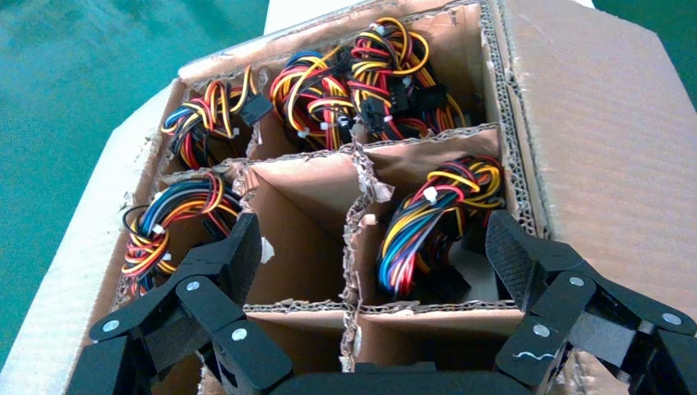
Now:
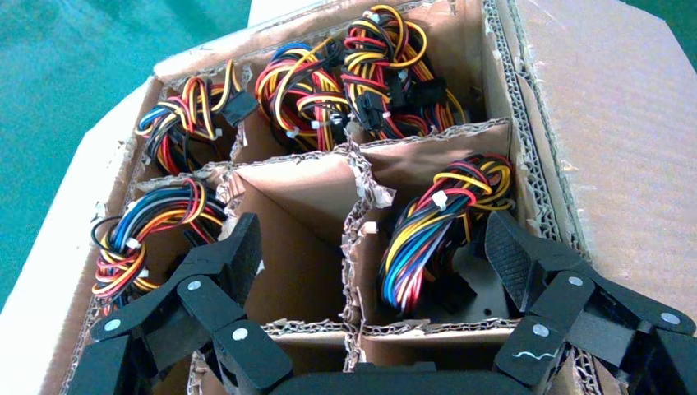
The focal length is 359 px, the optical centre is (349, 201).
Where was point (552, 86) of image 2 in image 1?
[536, 95]
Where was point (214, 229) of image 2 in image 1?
[229, 219]
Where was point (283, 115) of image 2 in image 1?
[295, 117]
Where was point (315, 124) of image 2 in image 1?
[324, 125]
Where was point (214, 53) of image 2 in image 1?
[234, 58]
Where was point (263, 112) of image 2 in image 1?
[277, 113]
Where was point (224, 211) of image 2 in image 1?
[240, 202]
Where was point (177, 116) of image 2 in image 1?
[199, 116]
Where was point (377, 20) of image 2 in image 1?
[382, 31]
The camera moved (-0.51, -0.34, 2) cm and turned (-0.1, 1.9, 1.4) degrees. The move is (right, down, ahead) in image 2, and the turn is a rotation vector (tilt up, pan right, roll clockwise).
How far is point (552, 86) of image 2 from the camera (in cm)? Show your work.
Same point in image 1: (536, 95)
Lens distortion: small
Corrected for the turn = (536, 95) rotated by (0.1, -1.9, -1.4) degrees = (519, 92)
Parallax in x = 519 - 552 = -33 px
Pixels from centre = 519 - 349 = 170 px
Depth = (focal length * move right - pixels from centre * move ahead) / parallax = (359 * (-0.51) - 170 * 2) / (-33) = (-183.09 - 340) / (-33) = -523.09 / (-33) = 15.9 cm
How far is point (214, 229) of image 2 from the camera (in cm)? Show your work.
Same point in image 1: (229, 219)
Lens distortion: small
Corrected for the turn = (229, 219) rotated by (0.1, -1.9, -1.4) degrees = (216, 222)
Parallax in y = 222 - 229 = -7 px, too small to triangulate
Depth ~ 24.3 cm
